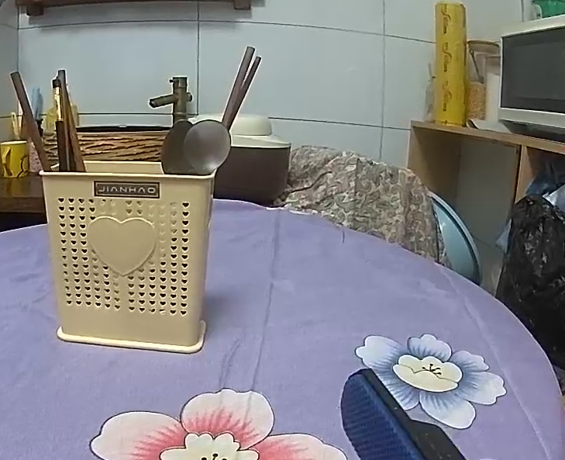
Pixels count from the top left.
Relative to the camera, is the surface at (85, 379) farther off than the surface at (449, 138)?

No

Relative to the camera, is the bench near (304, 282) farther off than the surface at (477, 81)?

No

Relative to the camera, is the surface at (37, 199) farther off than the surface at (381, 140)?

No

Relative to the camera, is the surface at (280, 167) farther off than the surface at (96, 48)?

No

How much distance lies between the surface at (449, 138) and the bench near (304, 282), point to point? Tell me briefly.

Close to 113.3 cm.

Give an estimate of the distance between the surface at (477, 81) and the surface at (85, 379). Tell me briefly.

~131.1 cm

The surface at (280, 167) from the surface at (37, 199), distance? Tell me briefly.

55.2 cm or so.

